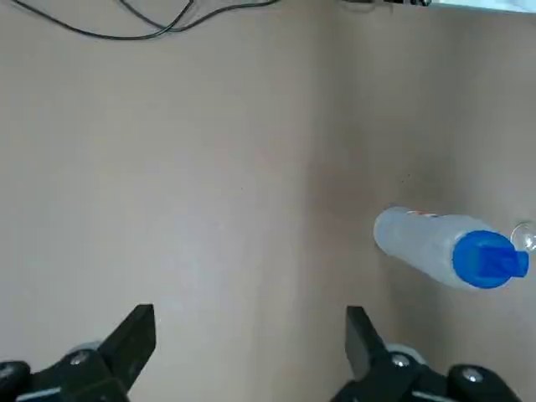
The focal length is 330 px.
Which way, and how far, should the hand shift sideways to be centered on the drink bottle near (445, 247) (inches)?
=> right by 8.2
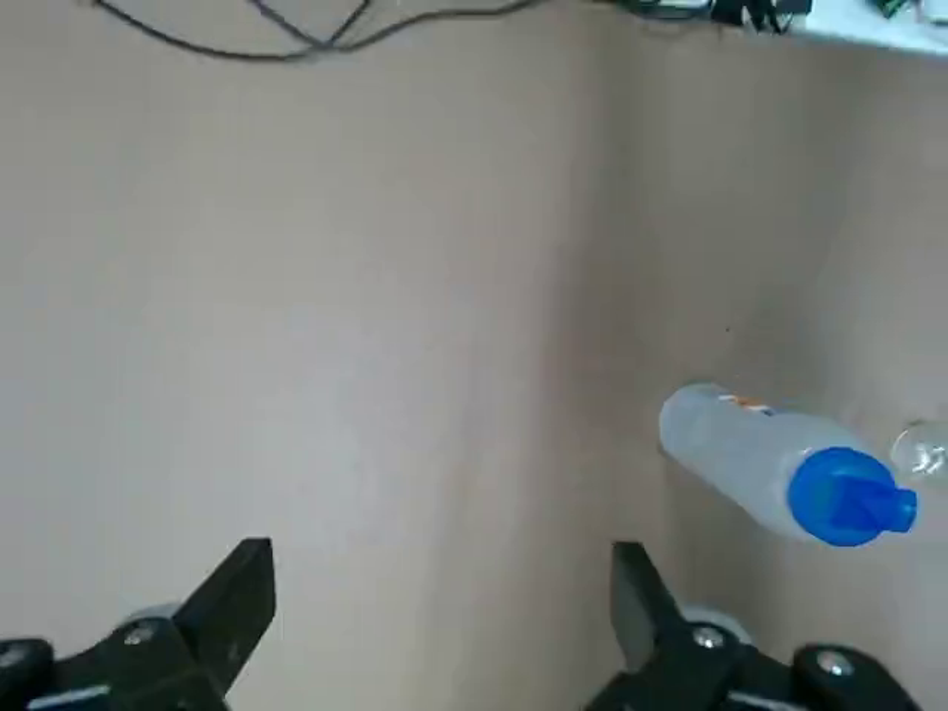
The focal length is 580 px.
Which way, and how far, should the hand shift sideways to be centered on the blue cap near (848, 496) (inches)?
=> right by 9.3
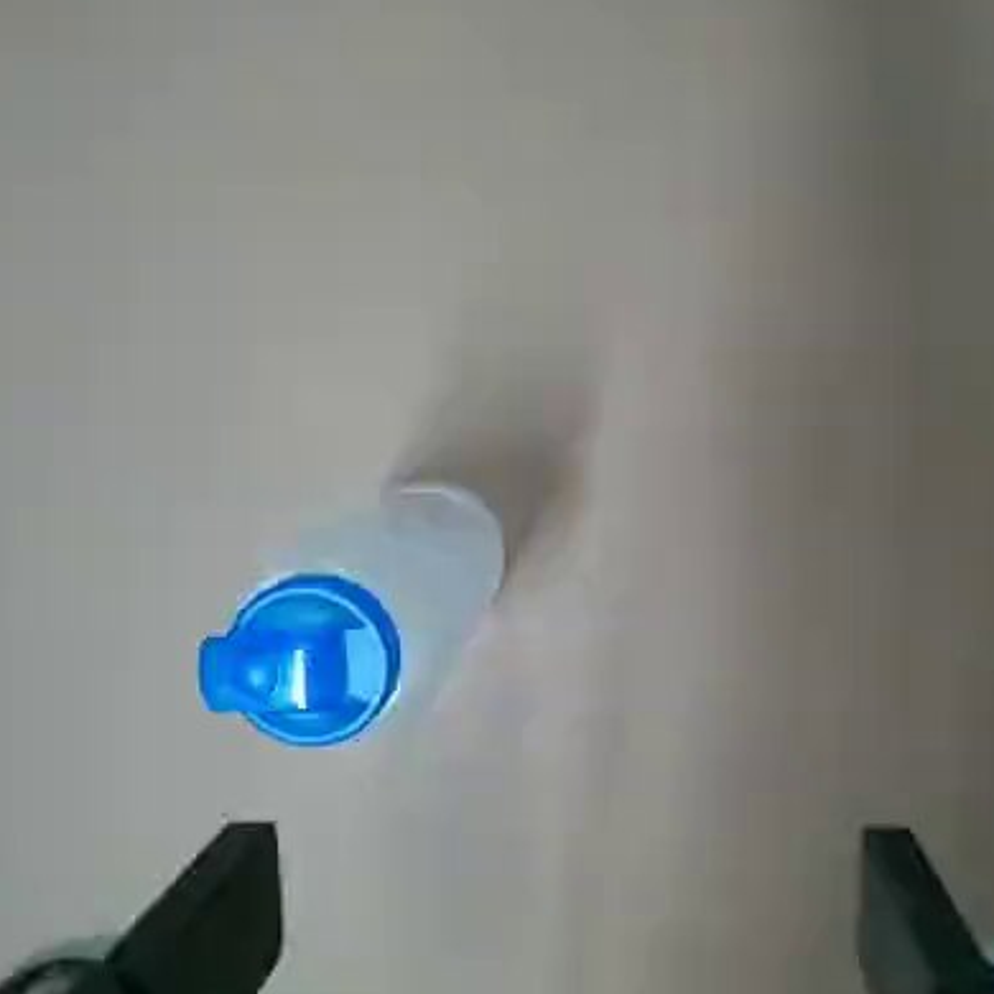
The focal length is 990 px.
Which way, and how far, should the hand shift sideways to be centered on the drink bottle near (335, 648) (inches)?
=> left by 4.0
